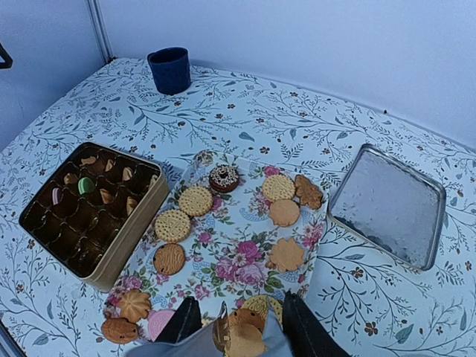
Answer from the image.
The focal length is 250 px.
- Estimate how much forward motion is left before the fingertips come level with the orange cookie at 244,346. I need it in centimeters. Return JSON.
- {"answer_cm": 5.9}
- How far to go forward till I'm level with the floral tray at 245,256? I need it in centimeters. Return JSON.
- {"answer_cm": 16.8}
- left/right + up/down from the tool axis to the orange cookie at 244,346
I need it in centimeters. Return JSON. Count right and up as positive.
- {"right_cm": 0.4, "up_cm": -15.7}
